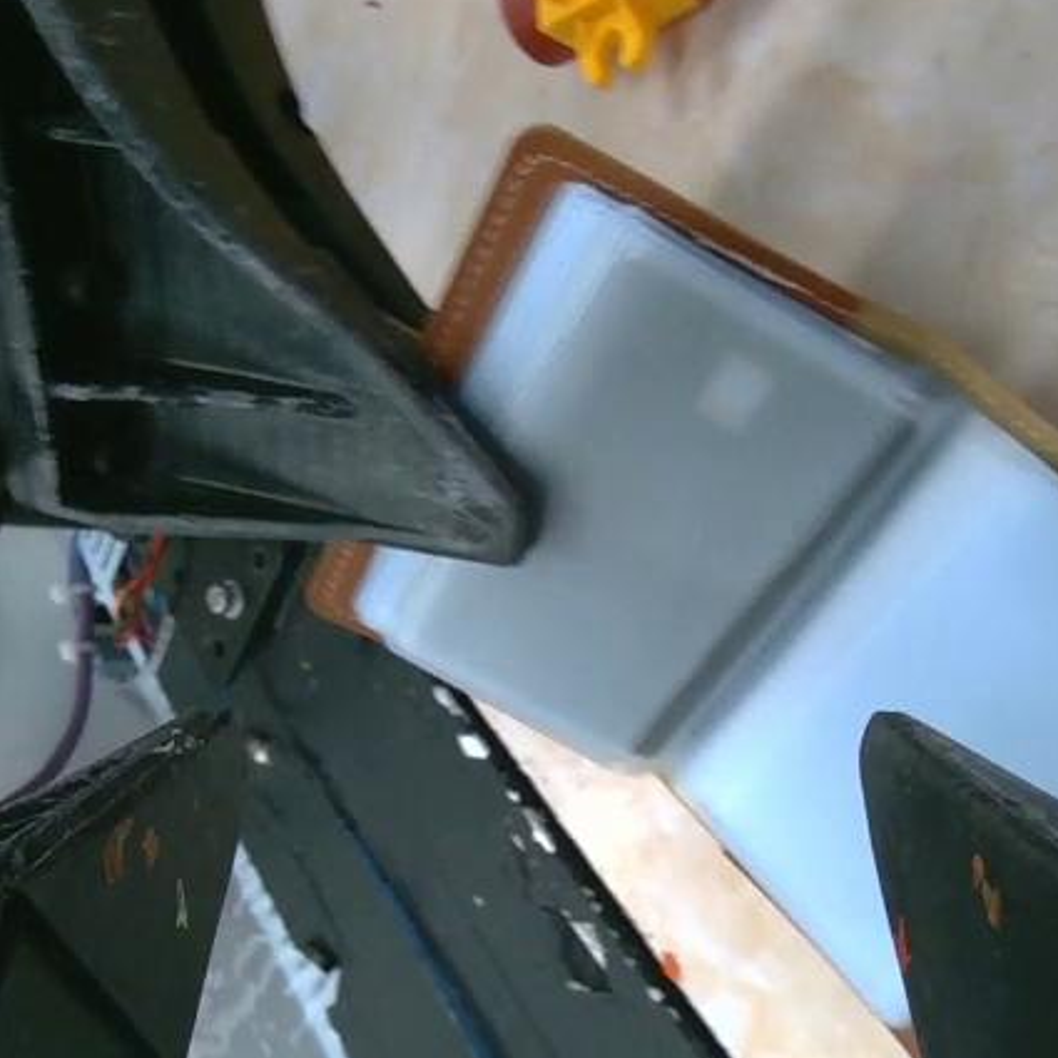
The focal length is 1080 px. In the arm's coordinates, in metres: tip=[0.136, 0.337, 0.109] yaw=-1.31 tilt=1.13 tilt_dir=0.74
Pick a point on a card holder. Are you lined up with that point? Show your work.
Card holder: at (912, 581)
Where the gripper would land, going straight down: (774, 720)
Gap right in the image ≈ 0.029 m
Gap up in the image ≈ 0.023 m
Image right, in the arm's axes = (cos(yaw), sin(yaw)) = (cos(-1.31), sin(-1.31)) = (0.258, -0.966)
Image up, in the arm's axes = (-sin(yaw), cos(yaw)) = (0.966, 0.258)
Move = gap right × image right + gap up × image up = 0.029 × (0.258, -0.966) + 0.023 × (0.966, 0.258) = (0.030, -0.022) m
Goal = tip + move = (0.136, 0.337) + (0.030, -0.022) = (0.166, 0.315) m
Distance to move = √(0.030² + (-0.022)²) = 0.037 m
Lined up (within 0.02 m)? 0.037 ≥ 0.02, so no
